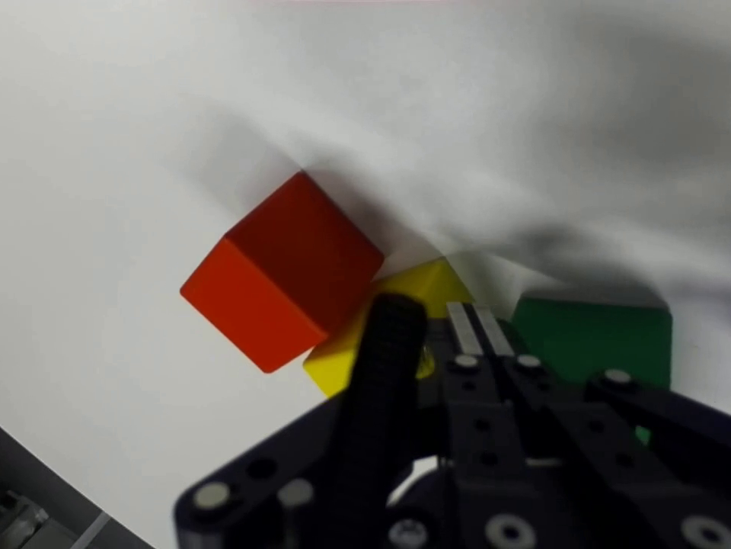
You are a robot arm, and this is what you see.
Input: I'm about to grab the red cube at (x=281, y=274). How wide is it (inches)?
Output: ~2.7 inches
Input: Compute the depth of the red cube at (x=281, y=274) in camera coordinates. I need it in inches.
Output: ~7.2 inches
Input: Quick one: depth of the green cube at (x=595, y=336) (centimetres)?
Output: ~17.4 centimetres
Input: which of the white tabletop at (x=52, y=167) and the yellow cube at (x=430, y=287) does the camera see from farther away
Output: the white tabletop
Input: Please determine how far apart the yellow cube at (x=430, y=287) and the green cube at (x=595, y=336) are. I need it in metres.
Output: ~0.058 metres
